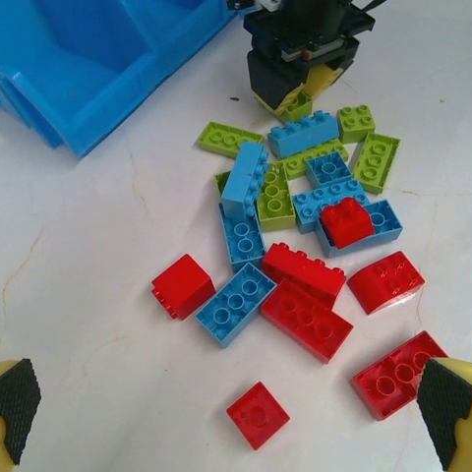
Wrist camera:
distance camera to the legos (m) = 0.344
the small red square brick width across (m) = 0.031
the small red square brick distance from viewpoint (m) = 0.262
